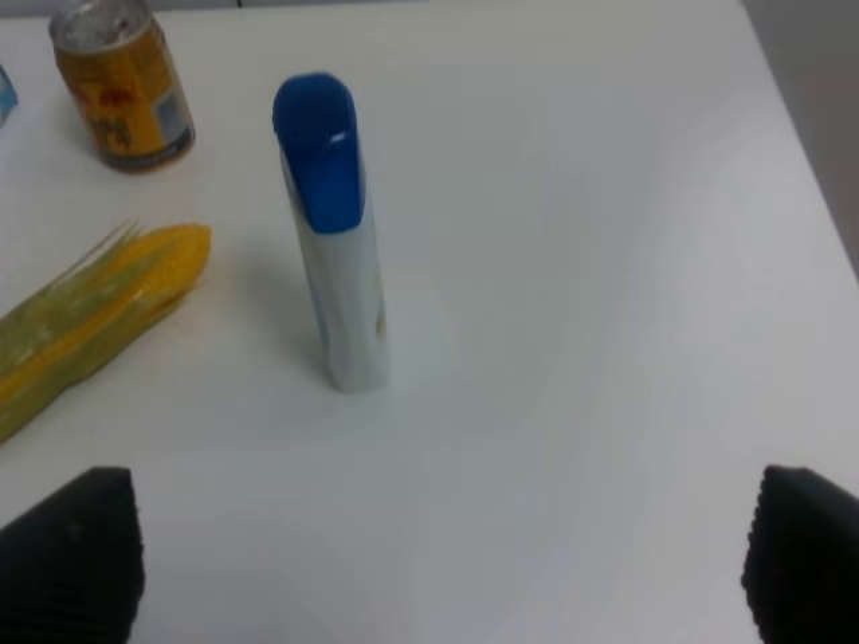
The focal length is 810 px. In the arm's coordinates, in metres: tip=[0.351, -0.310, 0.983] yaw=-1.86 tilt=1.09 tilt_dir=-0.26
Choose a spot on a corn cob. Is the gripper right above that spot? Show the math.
Corn cob: pixel (78, 322)
Going straight down, the gripper lands: below the image
Offset right in the image ≈ -0.195 m
Offset up in the image ≈ 0.220 m
Image right, in the arm's axes = (cos(yaw), sin(yaw)) = (cos(-1.86), sin(-1.86)) = (-0.285, -0.958)
Image up, in the arm's axes = (-sin(yaw), cos(yaw)) = (0.958, -0.285)
Move = offset right × image right + offset up × image up = -0.195 × (-0.285, -0.958) + 0.220 × (0.958, -0.285) = (0.266, 0.124) m
Target = tip + move = (0.351, -0.310) + (0.266, 0.124) = (0.617, -0.186) m
Distance to move = √(0.266² + 0.124²) = 0.293 m
Lined up (within 0.02 m)? 0.293 ≥ 0.02, so no
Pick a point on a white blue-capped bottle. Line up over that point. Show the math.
White blue-capped bottle: pixel (314, 108)
Going straight down, the gripper lands: below the image
Offset right in the image ≈ -0.051 m
Offset up in the image ≈ 0.214 m
Image right, in the arm's axes = (cos(yaw), sin(yaw)) = (cos(-1.86), sin(-1.86)) = (-0.285, -0.958)
Image up, in the arm's axes = (-sin(yaw), cos(yaw)) = (0.958, -0.285)
Move = offset right × image right + offset up × image up = -0.051 × (-0.285, -0.958) + 0.214 × (0.958, -0.285) = (0.220, -0.012) m
Target = tip + move = (0.351, -0.310) + (0.220, -0.012) = (0.571, -0.322) m
Distance to move = √(0.220² + (-0.012)²) = 0.220 m
Lined up already (within 0.02 m)? 0.220 ≥ 0.02, so no
